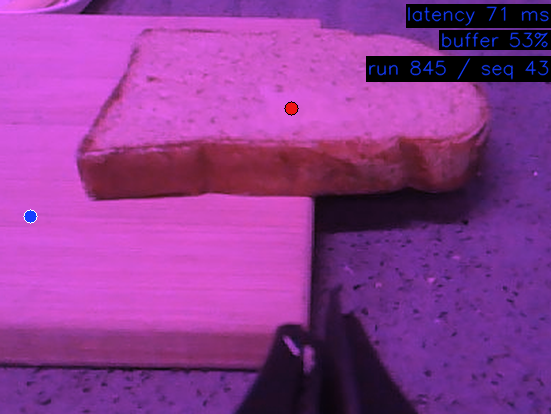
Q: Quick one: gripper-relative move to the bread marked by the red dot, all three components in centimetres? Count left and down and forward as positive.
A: [1.0, -0.7, 15.0]
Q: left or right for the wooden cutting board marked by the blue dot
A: left
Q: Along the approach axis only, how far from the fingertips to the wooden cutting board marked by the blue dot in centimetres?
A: 10.7
